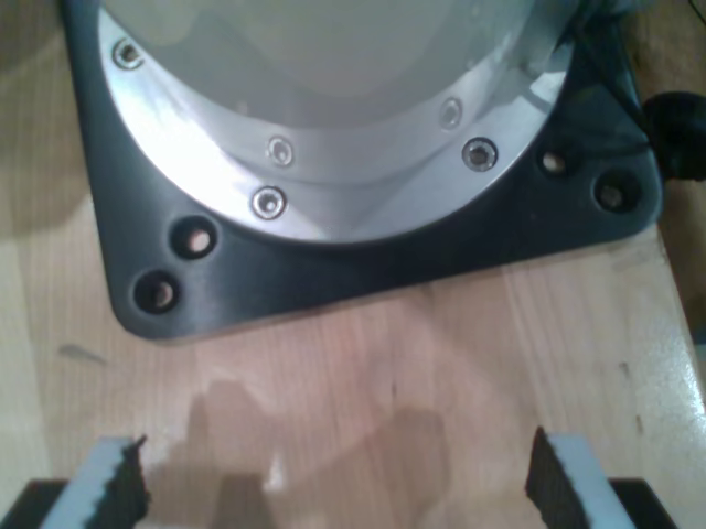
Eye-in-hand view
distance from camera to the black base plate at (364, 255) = 0.177 metres
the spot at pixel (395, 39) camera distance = 0.109 metres
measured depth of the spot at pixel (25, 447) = 0.179 metres
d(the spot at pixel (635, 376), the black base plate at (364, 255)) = 0.077 metres
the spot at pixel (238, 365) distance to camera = 0.179 metres
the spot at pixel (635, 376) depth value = 0.175 metres
